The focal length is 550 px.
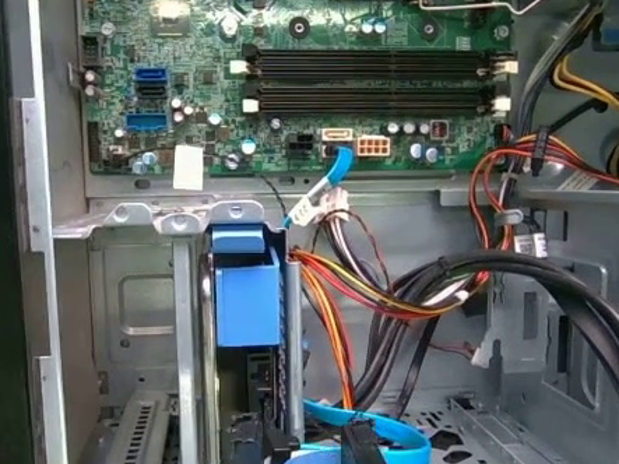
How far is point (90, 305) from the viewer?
1.066 feet

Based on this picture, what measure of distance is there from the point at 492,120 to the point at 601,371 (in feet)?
0.510

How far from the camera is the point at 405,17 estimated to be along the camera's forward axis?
0.330m

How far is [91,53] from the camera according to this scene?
0.295m

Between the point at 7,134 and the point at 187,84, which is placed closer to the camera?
the point at 7,134

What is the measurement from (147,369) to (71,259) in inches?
3.65

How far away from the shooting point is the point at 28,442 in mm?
158

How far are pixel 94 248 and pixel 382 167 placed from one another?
0.180 meters

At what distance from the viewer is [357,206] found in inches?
13.66

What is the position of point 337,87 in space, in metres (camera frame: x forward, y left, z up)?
(0.323, -0.016, 0.083)

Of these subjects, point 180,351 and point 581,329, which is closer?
point 180,351

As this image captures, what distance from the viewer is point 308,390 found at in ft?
1.136

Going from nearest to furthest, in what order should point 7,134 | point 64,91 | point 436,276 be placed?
point 7,134
point 64,91
point 436,276

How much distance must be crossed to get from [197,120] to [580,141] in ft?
0.796

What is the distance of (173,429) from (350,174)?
0.180 m

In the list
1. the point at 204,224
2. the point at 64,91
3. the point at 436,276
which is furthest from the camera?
the point at 436,276

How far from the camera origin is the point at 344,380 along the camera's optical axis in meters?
0.277

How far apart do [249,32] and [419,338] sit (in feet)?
0.711

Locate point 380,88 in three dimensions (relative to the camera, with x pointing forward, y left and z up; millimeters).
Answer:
(326, -41, 83)

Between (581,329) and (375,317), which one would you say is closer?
(581,329)

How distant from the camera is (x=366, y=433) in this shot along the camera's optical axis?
14.2 centimetres

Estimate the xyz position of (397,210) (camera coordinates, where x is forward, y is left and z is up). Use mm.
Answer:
(352, -54, 13)

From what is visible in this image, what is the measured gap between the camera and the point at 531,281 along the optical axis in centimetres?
31.1
